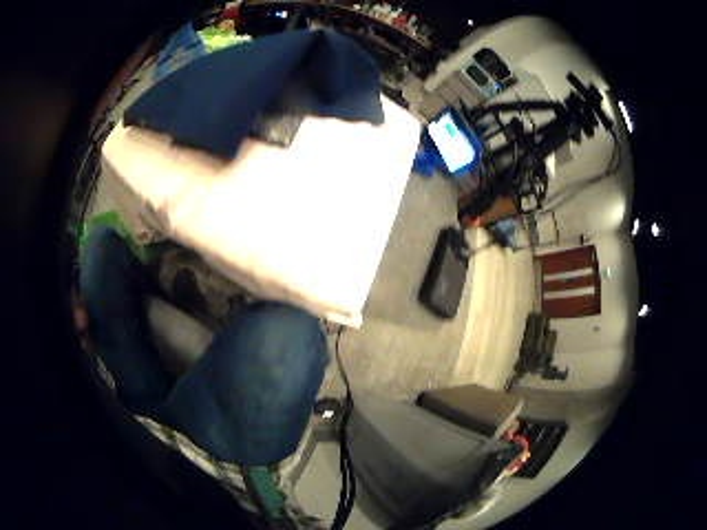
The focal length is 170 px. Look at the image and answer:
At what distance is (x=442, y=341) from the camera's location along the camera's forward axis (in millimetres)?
938

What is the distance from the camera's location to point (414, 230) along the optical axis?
0.781ft

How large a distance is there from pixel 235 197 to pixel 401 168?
231mm

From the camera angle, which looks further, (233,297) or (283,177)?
(233,297)

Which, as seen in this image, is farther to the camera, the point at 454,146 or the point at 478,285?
the point at 478,285

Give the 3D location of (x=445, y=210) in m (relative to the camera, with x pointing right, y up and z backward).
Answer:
(0.161, 0.083, -0.283)

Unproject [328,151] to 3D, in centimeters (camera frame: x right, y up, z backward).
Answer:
(-4.1, 14.0, -19.9)

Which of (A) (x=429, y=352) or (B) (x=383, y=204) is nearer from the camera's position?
(B) (x=383, y=204)

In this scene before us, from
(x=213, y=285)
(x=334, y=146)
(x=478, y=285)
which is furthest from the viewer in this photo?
(x=478, y=285)

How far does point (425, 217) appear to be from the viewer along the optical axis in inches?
10.07

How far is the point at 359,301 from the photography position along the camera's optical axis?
0.573ft

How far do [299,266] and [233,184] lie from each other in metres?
0.12

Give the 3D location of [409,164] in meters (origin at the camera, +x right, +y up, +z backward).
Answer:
(0.085, 0.151, -0.248)

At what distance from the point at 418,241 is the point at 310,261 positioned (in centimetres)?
15.8

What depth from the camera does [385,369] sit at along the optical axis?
750mm

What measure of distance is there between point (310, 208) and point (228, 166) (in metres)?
0.12

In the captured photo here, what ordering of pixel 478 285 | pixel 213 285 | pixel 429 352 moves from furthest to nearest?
pixel 478 285 > pixel 429 352 > pixel 213 285

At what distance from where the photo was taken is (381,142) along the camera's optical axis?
0.24 metres

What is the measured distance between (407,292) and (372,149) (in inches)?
8.60

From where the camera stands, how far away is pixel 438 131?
0.28 meters

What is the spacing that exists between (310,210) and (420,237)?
162 mm

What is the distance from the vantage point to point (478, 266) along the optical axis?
52.47 inches

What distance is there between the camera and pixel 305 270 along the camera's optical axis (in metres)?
0.16
